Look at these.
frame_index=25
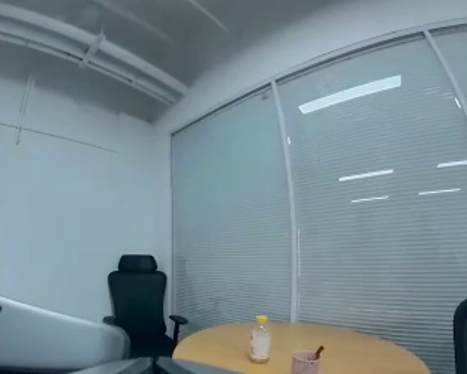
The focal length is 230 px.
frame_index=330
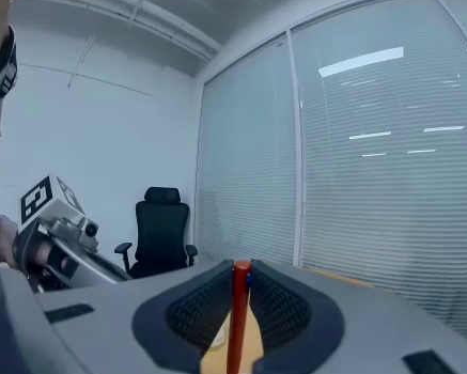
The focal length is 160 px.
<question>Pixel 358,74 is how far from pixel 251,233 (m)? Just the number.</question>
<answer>1.18</answer>
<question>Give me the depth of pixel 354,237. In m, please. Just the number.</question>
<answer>0.65</answer>
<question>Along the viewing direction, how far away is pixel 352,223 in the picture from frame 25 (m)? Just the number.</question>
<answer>1.31</answer>
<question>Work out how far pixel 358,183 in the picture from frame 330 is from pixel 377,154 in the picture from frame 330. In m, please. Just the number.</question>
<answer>0.17</answer>
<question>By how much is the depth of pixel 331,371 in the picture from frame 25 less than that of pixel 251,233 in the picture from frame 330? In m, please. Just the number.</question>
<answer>0.47</answer>
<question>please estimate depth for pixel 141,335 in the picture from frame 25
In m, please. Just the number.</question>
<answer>1.48</answer>
